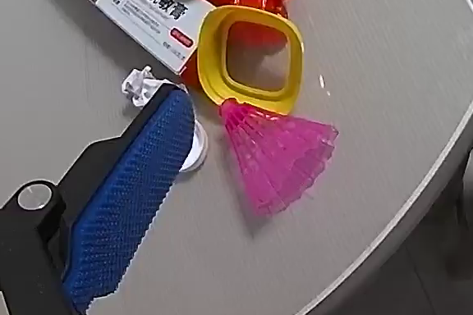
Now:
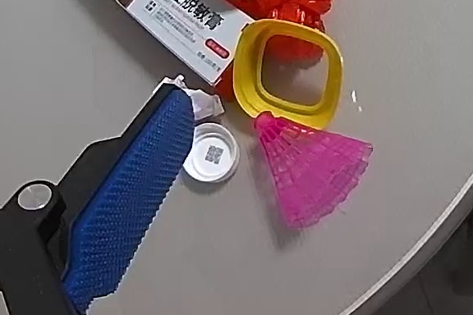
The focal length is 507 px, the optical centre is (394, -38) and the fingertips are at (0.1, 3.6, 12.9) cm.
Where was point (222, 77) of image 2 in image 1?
[186, 66]
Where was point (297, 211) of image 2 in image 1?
[265, 197]
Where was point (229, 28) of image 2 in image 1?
[193, 17]
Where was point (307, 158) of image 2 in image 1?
[272, 144]
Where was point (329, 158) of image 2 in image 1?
[294, 143]
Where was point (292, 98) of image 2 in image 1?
[257, 84]
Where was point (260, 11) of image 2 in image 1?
out of view
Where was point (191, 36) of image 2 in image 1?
[157, 27]
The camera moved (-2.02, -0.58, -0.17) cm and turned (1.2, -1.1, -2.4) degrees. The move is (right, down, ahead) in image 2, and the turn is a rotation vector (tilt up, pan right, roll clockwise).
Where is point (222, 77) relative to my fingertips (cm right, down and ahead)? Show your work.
Match in image 1: (186, 66)
Lens distortion: too large to triangulate
Depth ~ 30.3 cm
Right of the camera ~ -11.0 cm
Down from the camera ~ 7.3 cm
Offset = (right, down, depth) - fingertips = (-11.0, 7.3, 30.3) - (0.1, 3.6, 12.9) = (-11.1, 3.7, 17.4) cm
Between the fingers? no
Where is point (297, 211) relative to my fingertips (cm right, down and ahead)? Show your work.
Match in image 1: (265, 197)
Lens distortion: too large to triangulate
Depth ~ 26.4 cm
Right of the camera ~ -5.6 cm
Down from the camera ~ 14.4 cm
Offset = (right, down, depth) - fingertips = (-5.6, 14.4, 26.4) - (0.1, 3.6, 12.9) = (-5.7, 10.8, 13.5) cm
Between the fingers? no
